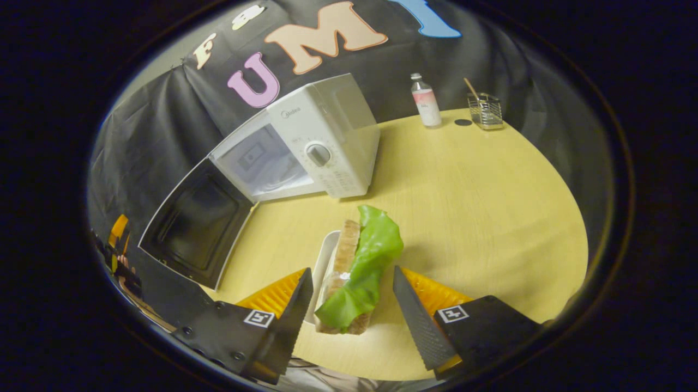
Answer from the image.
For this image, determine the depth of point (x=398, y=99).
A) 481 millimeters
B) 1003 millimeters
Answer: A
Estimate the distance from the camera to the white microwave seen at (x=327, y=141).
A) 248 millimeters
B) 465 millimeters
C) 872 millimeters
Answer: A
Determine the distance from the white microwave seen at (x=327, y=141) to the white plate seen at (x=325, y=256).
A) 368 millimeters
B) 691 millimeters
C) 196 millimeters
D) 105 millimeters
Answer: C
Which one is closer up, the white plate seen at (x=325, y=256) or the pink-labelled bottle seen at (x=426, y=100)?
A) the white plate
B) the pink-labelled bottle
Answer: A
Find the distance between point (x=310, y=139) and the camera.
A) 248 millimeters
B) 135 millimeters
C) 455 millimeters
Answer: A
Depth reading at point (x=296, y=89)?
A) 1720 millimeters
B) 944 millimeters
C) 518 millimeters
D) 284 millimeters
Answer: C
